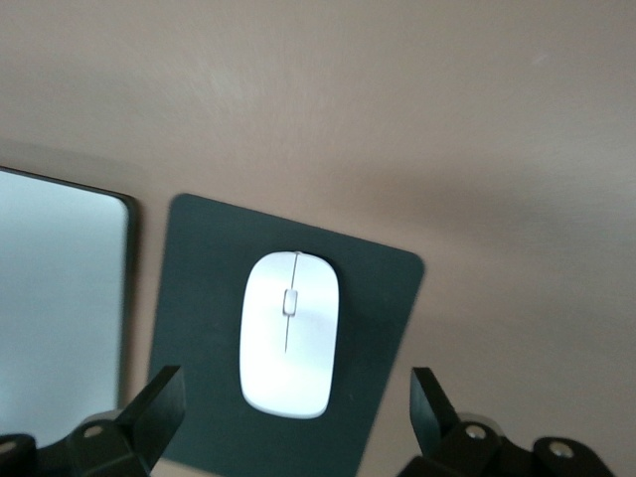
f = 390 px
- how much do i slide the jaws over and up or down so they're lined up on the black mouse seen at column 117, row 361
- I don't see the black mouse anywhere in the frame.
